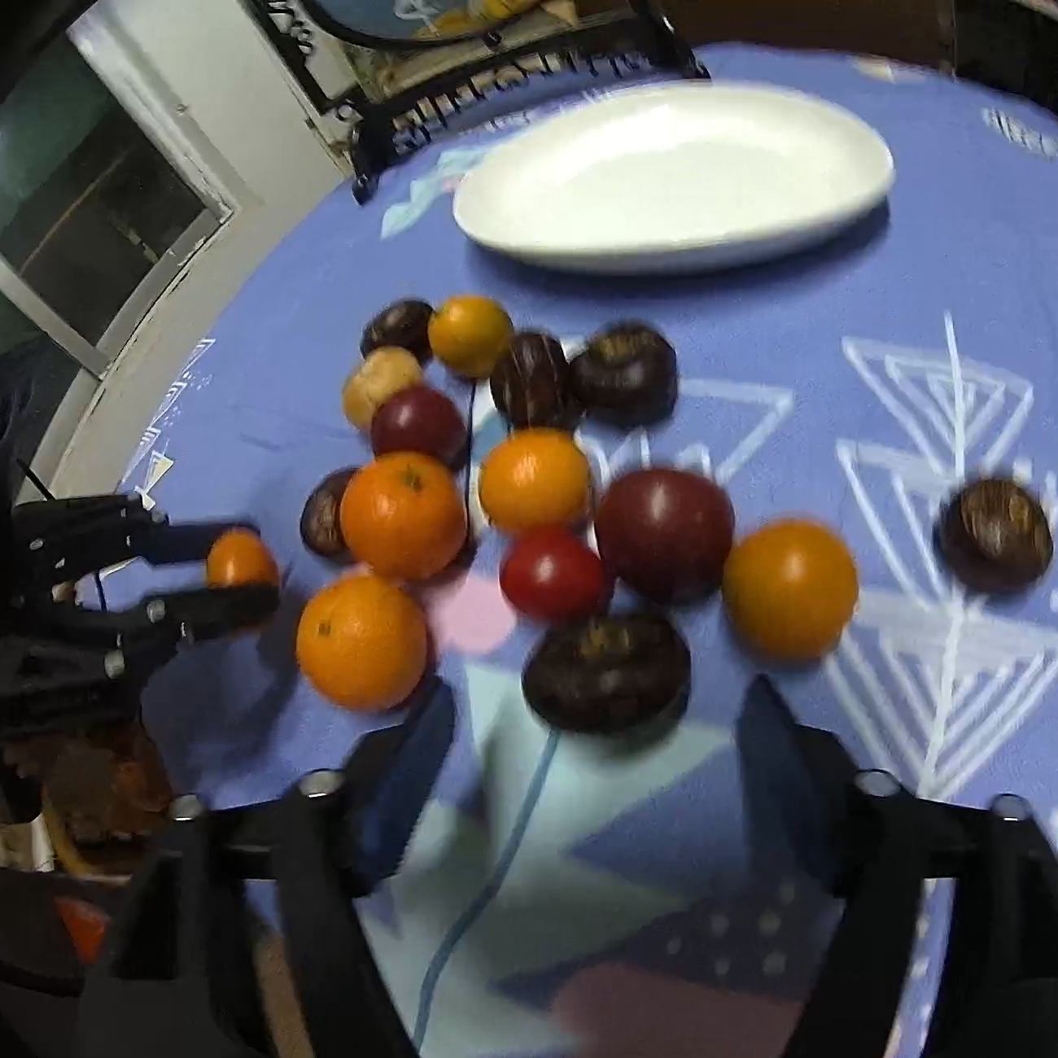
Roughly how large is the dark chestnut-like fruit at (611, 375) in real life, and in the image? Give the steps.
Actual span ≈ 3.9 cm
Edges: (569, 375), (677, 375)
Span in pixels = 677 − 569 = 108 px
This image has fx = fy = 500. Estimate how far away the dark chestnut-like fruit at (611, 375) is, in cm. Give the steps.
Distance from the camera = focal length × actual span / span in pixels = 500 × 3.9 / 108 = 18.1 cm
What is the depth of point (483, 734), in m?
0.148
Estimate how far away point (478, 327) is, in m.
0.189
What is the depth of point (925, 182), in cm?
19.6
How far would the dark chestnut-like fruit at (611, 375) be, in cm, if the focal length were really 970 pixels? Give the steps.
Distance from the camera = focal length × actual span / span in pixels = 970 × 3.9 / 108 = 35.0 cm
